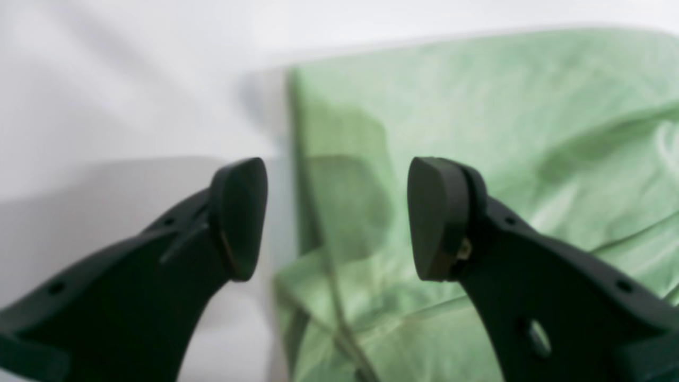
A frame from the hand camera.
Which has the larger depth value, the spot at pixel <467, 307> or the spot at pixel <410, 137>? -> the spot at pixel <467, 307>
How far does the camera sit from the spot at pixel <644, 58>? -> 14 centimeters
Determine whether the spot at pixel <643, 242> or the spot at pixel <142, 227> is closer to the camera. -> the spot at pixel <142, 227>
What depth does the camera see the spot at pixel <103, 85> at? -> 12 centimeters
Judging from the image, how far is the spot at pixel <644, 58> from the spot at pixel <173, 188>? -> 24 centimeters
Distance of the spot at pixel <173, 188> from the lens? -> 13 centimeters
